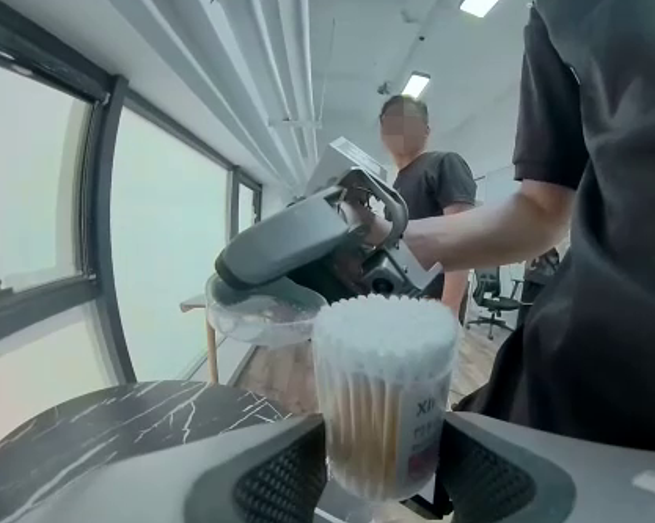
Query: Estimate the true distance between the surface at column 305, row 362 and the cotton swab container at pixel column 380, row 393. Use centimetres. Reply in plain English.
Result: As the crow flies, the surface at column 305, row 362 to the cotton swab container at pixel column 380, row 393 is 210.9 centimeters.
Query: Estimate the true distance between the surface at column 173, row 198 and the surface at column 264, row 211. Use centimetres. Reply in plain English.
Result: As the crow flies, the surface at column 173, row 198 to the surface at column 264, row 211 is 200.9 centimeters.
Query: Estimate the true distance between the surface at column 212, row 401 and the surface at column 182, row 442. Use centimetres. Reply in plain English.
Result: As the crow flies, the surface at column 212, row 401 to the surface at column 182, row 442 is 12.7 centimeters.
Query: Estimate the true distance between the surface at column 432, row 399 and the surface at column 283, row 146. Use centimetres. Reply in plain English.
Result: As the crow flies, the surface at column 432, row 399 to the surface at column 283, row 146 is 282.1 centimeters.
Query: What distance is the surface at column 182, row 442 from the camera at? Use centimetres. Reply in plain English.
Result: Looking through the camera, the surface at column 182, row 442 is about 34.4 centimeters away.
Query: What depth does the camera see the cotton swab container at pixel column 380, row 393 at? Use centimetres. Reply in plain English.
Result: The distance between the lens and the cotton swab container at pixel column 380, row 393 is 7.2 centimeters.
